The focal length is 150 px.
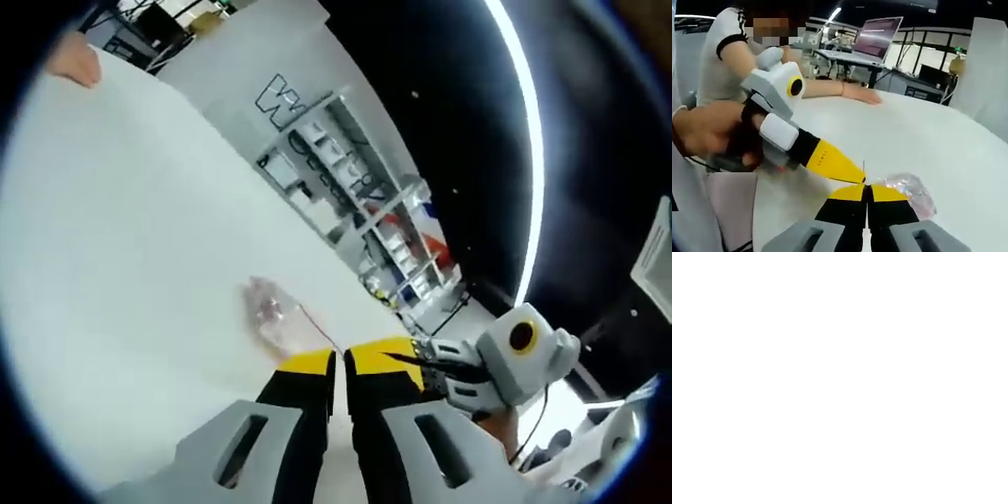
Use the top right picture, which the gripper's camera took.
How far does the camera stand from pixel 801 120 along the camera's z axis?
0.295 m

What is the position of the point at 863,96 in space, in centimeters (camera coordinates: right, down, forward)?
(7.7, -9.8, 48.2)

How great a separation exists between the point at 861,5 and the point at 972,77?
9.973 feet

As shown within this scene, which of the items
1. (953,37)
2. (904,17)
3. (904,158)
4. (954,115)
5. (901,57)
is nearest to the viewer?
(904,158)

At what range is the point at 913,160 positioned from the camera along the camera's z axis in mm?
243

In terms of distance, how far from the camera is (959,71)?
204.0cm

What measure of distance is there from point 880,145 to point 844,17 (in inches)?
213.88

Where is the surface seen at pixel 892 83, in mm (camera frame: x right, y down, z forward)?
(885, -715, 2289)

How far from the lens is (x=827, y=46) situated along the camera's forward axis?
184.45 inches

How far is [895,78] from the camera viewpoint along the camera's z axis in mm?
2241

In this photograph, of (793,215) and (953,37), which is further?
(953,37)

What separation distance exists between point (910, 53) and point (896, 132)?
483.5 centimetres

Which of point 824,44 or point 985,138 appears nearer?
point 985,138

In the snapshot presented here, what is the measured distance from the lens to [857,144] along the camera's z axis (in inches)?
10.25

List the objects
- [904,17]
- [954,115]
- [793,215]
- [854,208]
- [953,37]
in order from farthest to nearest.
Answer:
[953,37], [954,115], [904,17], [793,215], [854,208]

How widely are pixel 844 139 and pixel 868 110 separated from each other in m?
0.189

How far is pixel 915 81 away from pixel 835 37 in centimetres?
376.5

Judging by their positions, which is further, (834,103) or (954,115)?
(954,115)

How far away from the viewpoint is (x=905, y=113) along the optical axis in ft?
1.542

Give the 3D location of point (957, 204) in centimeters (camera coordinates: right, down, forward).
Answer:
(17.3, 12.8, 14.8)

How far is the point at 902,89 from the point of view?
2.095 metres

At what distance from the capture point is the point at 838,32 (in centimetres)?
447.5

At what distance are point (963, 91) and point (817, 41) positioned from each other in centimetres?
489.8
